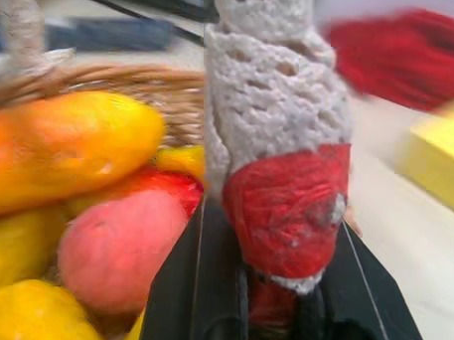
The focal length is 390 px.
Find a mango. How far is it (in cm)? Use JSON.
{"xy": [42, 152], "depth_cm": 17.3}
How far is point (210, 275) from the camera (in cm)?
6.1
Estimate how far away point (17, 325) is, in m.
0.130
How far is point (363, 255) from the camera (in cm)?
6.9
